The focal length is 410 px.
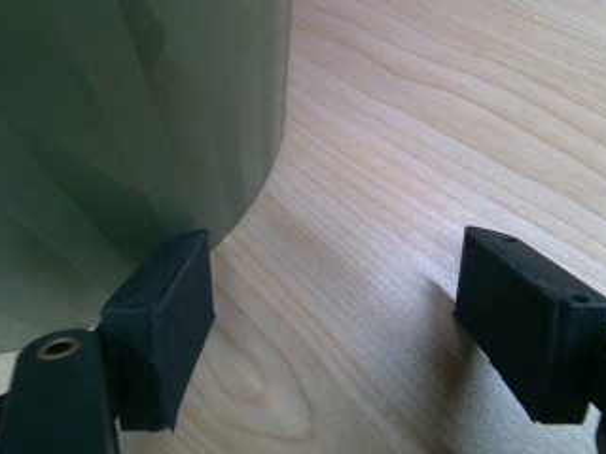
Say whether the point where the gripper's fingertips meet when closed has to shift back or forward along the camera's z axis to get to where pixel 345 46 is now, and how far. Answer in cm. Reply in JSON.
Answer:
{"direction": "forward", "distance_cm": 4.8}

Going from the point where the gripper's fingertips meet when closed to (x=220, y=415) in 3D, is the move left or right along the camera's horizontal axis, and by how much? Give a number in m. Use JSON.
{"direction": "left", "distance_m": 0.027}

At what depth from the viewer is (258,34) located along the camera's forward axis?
0.08m

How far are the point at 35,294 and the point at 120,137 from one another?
0.03 meters

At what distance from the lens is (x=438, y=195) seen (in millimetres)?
124

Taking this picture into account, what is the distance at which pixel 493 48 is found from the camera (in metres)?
0.16

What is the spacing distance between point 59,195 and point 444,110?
12.2cm

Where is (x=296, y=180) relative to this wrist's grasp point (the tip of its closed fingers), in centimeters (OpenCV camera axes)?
(-1.1, -2.1, 1.4)

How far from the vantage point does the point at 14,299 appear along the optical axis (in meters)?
0.08

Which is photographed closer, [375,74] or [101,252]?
[101,252]

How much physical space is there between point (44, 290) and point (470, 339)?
3.69 inches

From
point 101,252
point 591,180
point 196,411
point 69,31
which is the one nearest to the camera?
point 69,31

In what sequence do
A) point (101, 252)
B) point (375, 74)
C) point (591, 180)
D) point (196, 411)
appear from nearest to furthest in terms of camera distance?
point (101, 252) < point (196, 411) < point (591, 180) < point (375, 74)

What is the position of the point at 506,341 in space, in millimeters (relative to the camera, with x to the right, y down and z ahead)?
(37, 21, 74)

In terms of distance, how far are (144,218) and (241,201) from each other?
0.04m

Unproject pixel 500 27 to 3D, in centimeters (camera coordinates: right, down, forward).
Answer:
(8.1, -8.1, 16.7)

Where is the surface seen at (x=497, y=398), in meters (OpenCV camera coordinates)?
(0.045, 0.040, 0.095)

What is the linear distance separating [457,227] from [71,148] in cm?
9.8

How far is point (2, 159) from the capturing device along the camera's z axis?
0.178 ft

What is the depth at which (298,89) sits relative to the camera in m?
0.15

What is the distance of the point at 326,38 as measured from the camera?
0.16m

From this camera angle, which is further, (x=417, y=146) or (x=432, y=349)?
(x=417, y=146)

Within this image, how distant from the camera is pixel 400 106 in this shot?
0.14 meters

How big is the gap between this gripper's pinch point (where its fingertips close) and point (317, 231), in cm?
0.9

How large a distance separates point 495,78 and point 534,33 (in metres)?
0.04

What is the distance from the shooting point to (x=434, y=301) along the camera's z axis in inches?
4.21

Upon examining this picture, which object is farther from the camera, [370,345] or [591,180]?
[591,180]
